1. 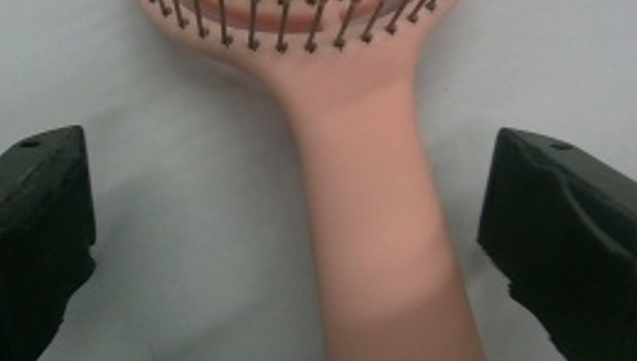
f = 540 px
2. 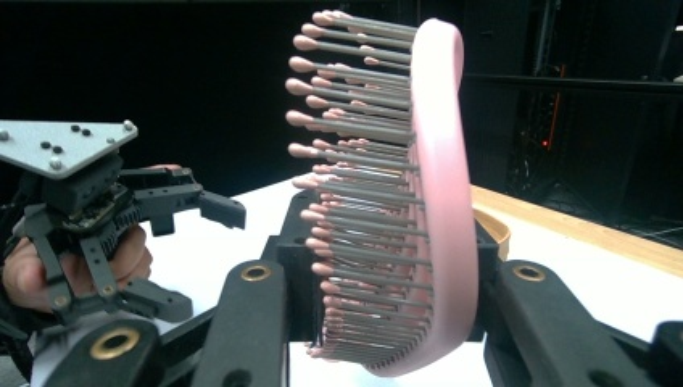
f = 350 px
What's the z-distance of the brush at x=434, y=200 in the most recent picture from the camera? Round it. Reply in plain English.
That's 6 cm.

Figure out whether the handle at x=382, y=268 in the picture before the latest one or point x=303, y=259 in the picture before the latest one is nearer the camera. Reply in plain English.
The handle at x=382, y=268 in the picture before the latest one, it seems.

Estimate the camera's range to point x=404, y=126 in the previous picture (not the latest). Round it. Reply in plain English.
It's about 9 cm away.

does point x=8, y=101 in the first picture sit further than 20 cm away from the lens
nope

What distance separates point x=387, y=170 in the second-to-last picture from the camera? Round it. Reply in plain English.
The depth is 9 cm.

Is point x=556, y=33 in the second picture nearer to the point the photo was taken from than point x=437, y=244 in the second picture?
nope

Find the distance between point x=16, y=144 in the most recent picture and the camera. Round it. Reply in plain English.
Depth: 20 cm.

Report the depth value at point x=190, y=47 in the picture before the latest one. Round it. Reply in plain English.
It's about 10 cm away.

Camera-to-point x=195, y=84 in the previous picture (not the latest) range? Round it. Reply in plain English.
The depth is 11 cm.

